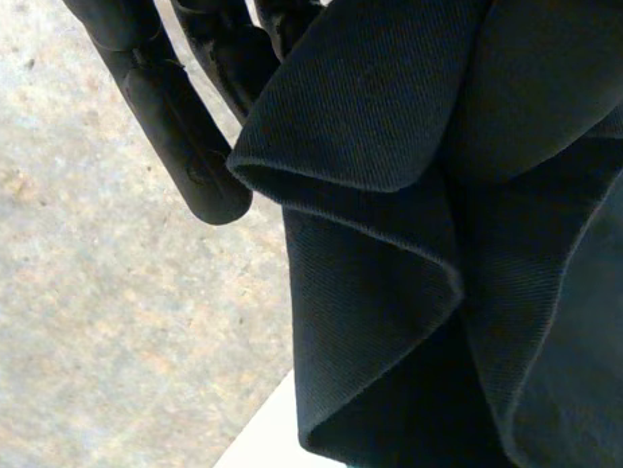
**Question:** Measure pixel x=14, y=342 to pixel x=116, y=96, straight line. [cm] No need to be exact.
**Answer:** roughly 31 cm

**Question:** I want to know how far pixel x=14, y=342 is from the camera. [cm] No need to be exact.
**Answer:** roughly 64 cm

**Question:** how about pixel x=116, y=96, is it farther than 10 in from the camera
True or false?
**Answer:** true

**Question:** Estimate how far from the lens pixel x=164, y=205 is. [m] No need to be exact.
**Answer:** roughly 0.68 m

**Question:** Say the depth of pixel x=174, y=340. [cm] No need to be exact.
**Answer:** roughly 69 cm

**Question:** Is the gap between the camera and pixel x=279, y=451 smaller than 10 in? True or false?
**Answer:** false

